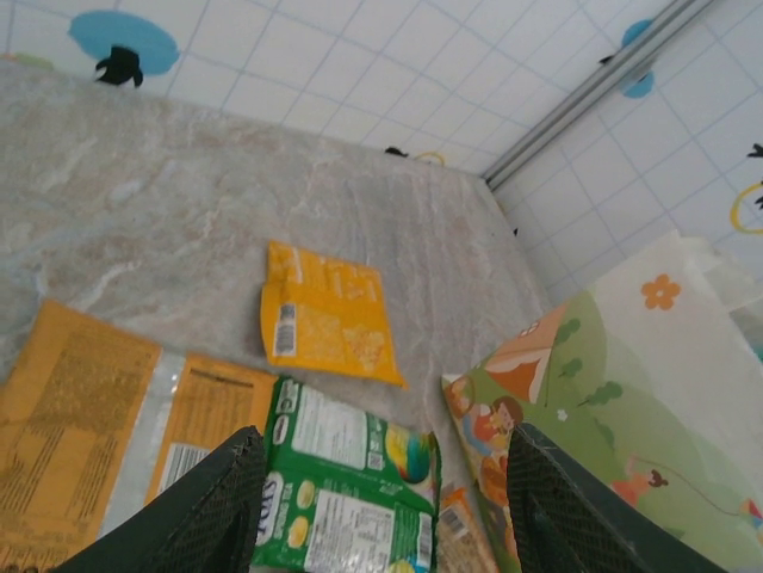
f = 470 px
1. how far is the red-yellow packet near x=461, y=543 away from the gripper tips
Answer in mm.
337 millimeters
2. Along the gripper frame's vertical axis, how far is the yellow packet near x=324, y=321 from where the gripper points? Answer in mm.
Down 139 millimeters
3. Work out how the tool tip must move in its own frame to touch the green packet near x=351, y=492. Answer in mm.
Left 23 millimeters / down 205 millimeters / forward 156 millimeters
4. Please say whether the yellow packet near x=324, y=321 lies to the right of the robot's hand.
No
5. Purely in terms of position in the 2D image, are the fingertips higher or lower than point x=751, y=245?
Lower
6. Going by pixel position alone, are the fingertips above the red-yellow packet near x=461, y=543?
Yes
